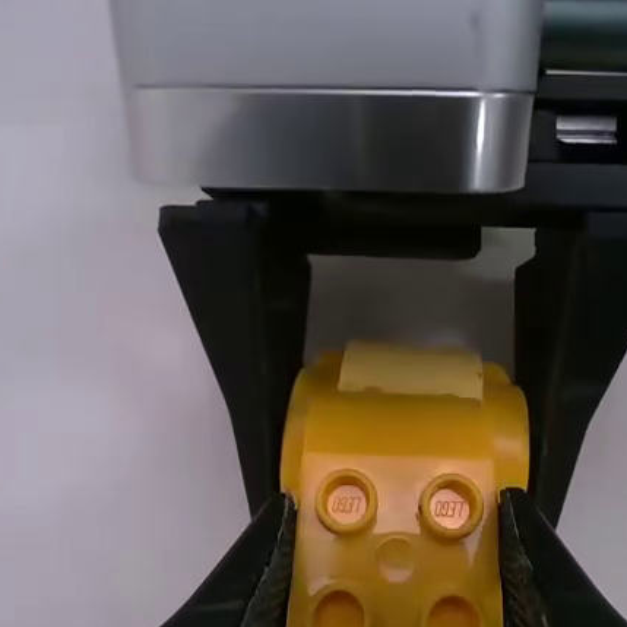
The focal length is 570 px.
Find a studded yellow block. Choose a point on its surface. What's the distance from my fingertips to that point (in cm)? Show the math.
Where the fingertips would meet: at (380, 528), depth ~ 9.5 cm
Studded yellow block: at (405, 440), depth ~ 9.5 cm
Forward = object depth - fingertip depth = 9.5 - 9.5 = 0.0 cm
Right of the fingertips ~ 0.4 cm
Down from the fingertips ~ -1.5 cm
Distance = sqrt(forward**2 + right**2 + down**2) = sqrt(0.0**2 + 0.4**2 + (-1.5)**2) = 1.6 cm
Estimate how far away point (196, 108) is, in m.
0.07
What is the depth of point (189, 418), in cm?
16.5
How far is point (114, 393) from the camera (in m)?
0.17
